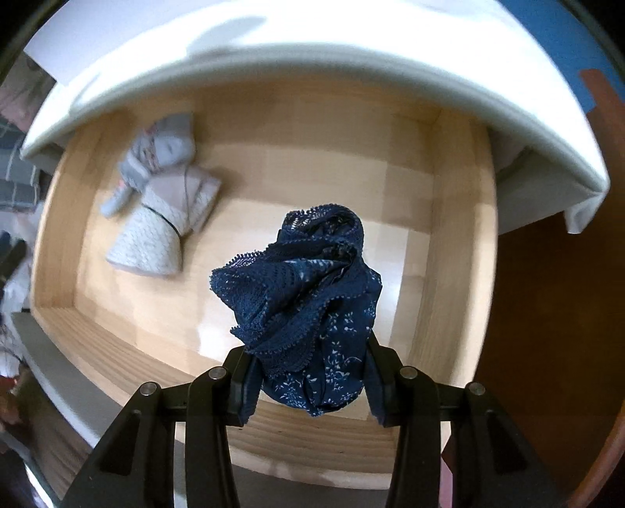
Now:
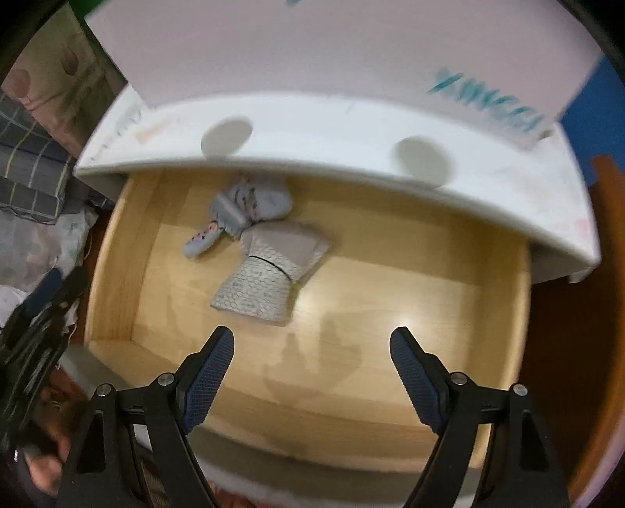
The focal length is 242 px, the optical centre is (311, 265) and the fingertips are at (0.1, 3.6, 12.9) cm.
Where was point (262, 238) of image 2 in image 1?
[152, 186]
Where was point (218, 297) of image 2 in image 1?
[111, 250]
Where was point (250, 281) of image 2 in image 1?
[132, 230]
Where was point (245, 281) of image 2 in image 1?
[128, 230]
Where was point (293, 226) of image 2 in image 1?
[180, 169]
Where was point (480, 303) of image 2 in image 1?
[431, 257]
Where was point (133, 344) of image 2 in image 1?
[75, 310]
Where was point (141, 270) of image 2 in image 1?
[79, 237]
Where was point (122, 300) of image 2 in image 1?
[62, 267]
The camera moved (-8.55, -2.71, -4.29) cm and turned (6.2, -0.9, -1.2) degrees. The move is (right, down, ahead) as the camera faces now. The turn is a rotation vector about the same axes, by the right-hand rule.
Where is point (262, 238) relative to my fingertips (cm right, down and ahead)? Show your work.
In image 1: (152, 186)
Lens distortion: too large to triangulate
Estimated depth ~ 21.6 cm
Right of the camera ~ -4.5 cm
Down from the camera ~ -2.5 cm
From the fingertips = (right, down, depth) - fingertips = (-4.5, -2.5, 21.6) - (0.1, 3.6, 12.9) = (-4.6, -6.1, 8.7) cm
Would the fingertips close on that exact spot? no
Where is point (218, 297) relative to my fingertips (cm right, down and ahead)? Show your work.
In image 1: (111, 250)
Lens distortion: too large to triangulate
Estimated depth ~ 19.5 cm
Right of the camera ~ -8.0 cm
Down from the camera ~ 2.7 cm
From the fingertips = (right, down, depth) - fingertips = (-8.0, 2.7, 19.5) - (0.1, 3.6, 12.9) = (-8.1, -0.9, 6.6) cm
Would the fingertips close on that exact spot? no
